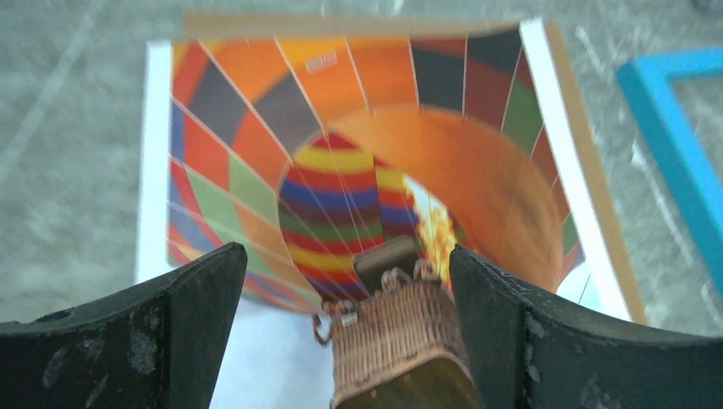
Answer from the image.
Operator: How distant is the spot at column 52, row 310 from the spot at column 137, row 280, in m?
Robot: Close to 0.047 m.
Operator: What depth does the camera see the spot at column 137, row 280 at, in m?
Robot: Somewhere near 0.215 m.
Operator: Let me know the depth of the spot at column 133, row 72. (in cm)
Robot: Depth: 26.1 cm.
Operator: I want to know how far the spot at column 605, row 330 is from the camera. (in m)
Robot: Looks like 0.066 m.
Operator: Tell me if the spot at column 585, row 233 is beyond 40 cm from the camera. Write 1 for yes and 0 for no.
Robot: 0
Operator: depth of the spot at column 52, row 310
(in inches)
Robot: The spot at column 52, row 310 sits about 8.2 in away.
